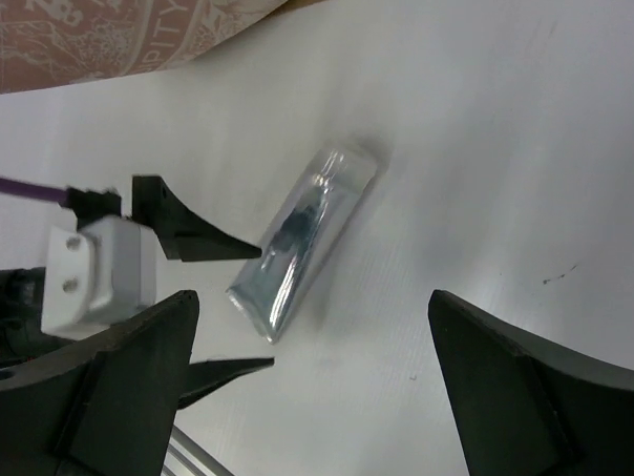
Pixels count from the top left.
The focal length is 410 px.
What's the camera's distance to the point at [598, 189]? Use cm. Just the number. 25.7
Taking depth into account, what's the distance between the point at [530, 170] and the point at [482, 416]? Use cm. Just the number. 22.2
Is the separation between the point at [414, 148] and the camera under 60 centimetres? yes
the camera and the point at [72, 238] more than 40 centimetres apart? no
